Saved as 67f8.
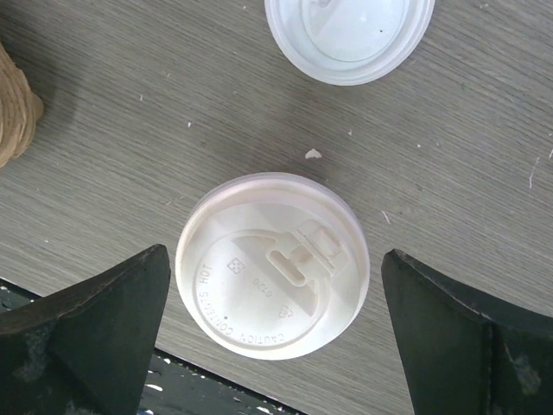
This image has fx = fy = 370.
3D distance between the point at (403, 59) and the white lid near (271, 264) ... 0.139 m
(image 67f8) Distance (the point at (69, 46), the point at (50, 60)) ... 0.016 m
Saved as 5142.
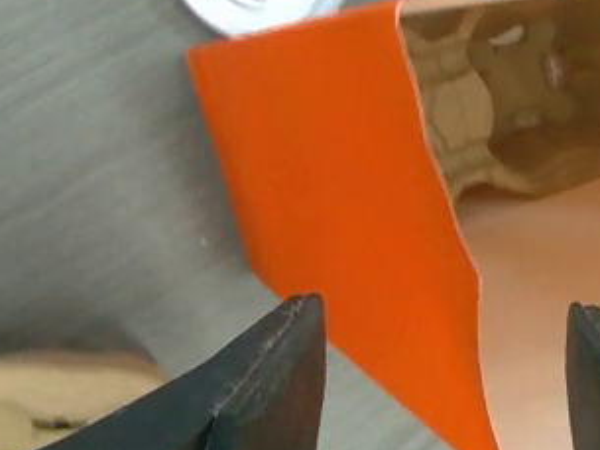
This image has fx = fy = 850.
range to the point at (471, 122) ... 0.440 m
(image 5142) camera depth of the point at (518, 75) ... 0.440 m
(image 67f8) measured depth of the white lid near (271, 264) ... 0.161 m
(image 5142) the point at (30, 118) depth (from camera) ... 0.407 m
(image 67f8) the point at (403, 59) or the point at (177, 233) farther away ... the point at (177, 233)
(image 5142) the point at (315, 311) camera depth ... 0.143 m
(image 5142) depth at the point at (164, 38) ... 0.419 m
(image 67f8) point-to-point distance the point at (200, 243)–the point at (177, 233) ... 0.112 m
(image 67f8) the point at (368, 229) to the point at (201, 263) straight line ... 0.134 m
